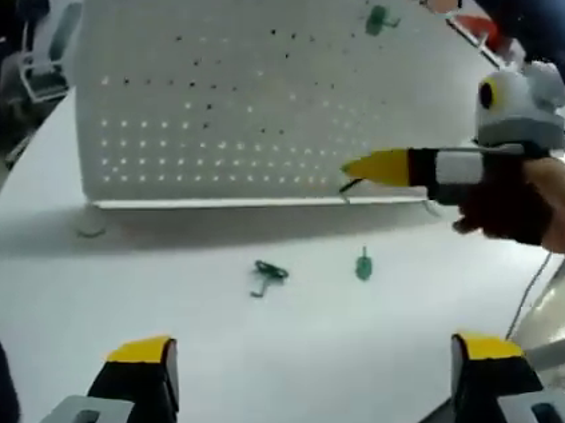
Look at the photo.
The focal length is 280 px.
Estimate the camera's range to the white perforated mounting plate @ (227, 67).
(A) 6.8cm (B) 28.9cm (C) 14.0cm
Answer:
B
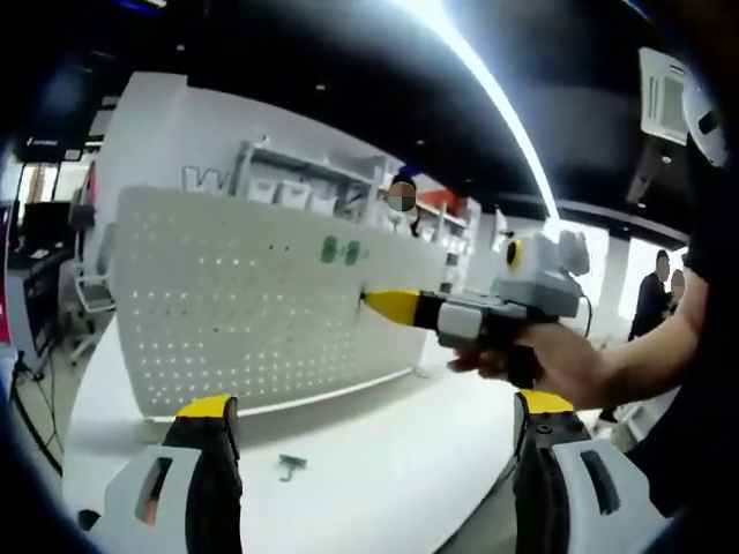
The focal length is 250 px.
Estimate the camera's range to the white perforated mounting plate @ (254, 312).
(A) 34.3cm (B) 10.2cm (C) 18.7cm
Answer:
A
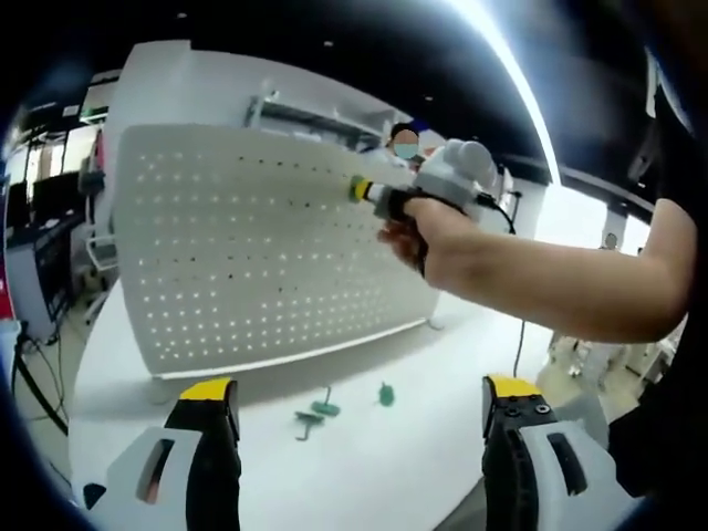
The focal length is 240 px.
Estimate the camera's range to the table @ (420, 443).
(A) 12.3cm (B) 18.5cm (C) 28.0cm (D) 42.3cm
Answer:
C
